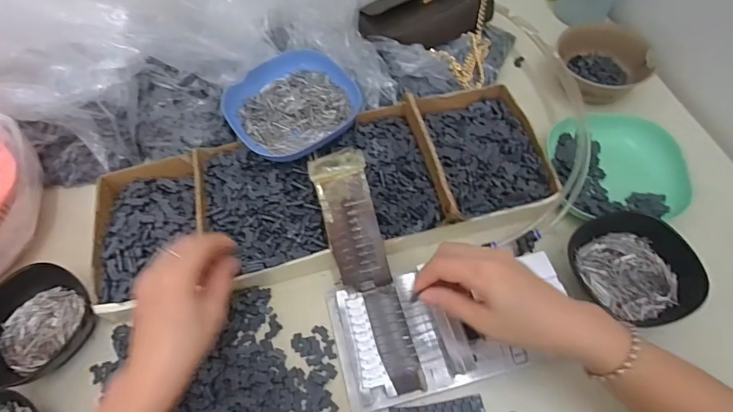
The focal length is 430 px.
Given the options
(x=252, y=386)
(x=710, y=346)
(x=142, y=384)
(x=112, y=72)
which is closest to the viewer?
(x=142, y=384)

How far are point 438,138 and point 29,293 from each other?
1.534 ft

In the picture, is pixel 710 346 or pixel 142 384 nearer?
pixel 142 384

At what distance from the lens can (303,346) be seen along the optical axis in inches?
16.66

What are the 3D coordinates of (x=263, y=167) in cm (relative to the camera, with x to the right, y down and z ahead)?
(-11.6, -4.3, 48.8)

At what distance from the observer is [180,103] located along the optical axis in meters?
0.515

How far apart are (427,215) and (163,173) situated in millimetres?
314

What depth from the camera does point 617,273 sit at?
414mm

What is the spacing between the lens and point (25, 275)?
442 mm

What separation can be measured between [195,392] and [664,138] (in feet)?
1.791

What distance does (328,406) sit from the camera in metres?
0.393

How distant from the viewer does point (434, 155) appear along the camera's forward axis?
1.446ft

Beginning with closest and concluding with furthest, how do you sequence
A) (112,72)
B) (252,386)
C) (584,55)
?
1. (252,386)
2. (112,72)
3. (584,55)

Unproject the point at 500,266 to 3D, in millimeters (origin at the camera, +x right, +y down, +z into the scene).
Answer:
(96, 43, 311)

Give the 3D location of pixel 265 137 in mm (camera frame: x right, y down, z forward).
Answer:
(-114, -77, 488)

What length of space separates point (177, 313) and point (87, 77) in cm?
27.6

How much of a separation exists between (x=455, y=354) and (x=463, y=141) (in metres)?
0.239

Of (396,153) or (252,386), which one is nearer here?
(252,386)

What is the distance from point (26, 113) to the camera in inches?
18.29

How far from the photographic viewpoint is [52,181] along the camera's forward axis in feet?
1.756

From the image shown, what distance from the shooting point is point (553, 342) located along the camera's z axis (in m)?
0.306

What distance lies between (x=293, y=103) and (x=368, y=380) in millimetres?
312

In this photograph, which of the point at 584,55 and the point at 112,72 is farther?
the point at 584,55
